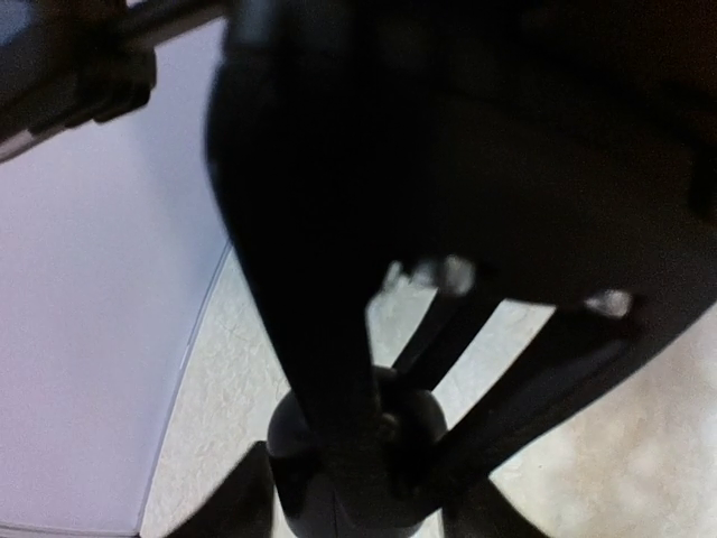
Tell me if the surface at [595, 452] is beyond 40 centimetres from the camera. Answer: No
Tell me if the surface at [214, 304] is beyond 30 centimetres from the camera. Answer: Yes
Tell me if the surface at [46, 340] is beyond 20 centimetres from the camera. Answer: Yes
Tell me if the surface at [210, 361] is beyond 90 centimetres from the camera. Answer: No
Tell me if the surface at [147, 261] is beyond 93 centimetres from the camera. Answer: No
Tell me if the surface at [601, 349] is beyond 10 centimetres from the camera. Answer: No
